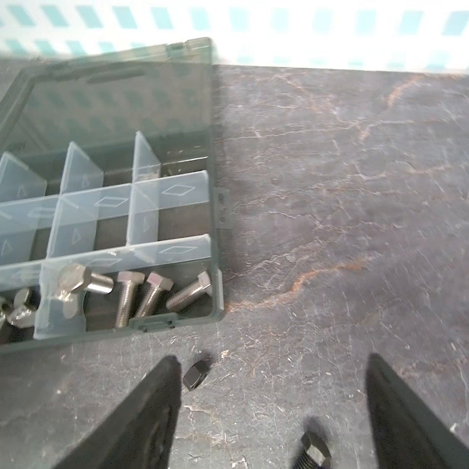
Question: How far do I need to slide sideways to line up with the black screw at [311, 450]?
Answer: Just about 31 millimetres to the right.

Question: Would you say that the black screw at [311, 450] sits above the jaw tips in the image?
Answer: No.

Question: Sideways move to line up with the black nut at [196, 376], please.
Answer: Looks like 63 millimetres to the left.

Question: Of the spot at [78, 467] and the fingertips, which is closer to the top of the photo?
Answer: The fingertips are closer to the top edge than the spot at [78, 467].

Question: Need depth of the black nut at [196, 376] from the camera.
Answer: Looks like 224 millimetres.

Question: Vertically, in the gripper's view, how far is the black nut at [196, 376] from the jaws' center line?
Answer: Nudge it 121 millimetres down.

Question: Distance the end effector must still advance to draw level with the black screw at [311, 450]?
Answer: Approximately 44 millimetres.

